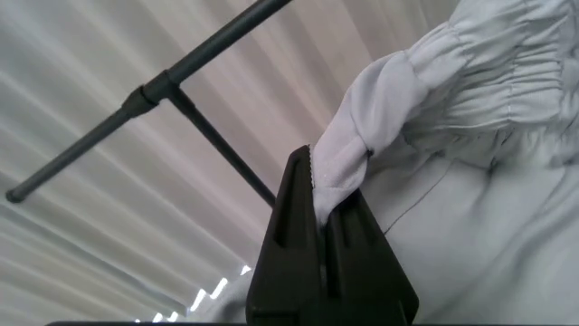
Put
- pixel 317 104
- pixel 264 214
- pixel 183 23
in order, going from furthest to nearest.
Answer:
pixel 264 214, pixel 317 104, pixel 183 23

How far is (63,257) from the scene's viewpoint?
138.0cm

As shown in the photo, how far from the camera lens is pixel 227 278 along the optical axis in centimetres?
158.7

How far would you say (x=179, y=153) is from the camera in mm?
1223

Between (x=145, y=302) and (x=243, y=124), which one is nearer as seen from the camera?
(x=243, y=124)

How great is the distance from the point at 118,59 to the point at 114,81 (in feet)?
0.264

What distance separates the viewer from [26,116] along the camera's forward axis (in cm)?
105.6

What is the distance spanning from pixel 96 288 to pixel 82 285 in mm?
65

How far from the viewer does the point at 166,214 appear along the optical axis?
54.22 inches

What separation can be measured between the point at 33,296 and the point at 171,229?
814mm

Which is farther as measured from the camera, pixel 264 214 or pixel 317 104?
pixel 264 214

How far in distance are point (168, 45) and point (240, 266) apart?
3.730 feet

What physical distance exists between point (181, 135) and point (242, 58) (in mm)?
395

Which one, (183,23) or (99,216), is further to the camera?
(99,216)

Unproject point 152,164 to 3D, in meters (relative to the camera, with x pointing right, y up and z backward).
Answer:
(-0.568, -0.006, -1.231)

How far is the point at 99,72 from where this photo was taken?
1015 millimetres

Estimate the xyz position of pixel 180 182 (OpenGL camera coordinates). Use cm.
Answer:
(-47.8, -8.7, -131.0)

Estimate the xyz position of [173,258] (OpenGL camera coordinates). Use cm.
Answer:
(-59.5, -49.6, -152.1)

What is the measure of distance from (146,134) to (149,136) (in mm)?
15

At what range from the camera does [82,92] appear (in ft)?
3.423

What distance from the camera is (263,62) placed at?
41.61 inches

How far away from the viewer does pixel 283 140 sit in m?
1.249

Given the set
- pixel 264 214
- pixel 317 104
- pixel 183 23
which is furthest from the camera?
pixel 264 214
